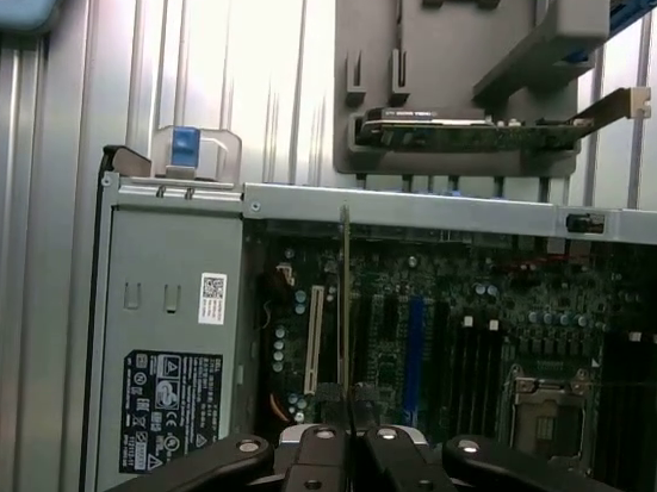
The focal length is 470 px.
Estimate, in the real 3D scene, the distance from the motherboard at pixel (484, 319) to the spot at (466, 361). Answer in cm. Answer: 3.9 centimetres
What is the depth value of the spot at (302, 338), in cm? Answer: 38.1 centimetres
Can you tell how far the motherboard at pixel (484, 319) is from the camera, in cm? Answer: 37.4 centimetres
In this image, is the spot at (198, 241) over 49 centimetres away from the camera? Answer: No
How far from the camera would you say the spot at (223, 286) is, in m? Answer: 0.236 metres
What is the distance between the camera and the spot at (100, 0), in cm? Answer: 39.6 centimetres
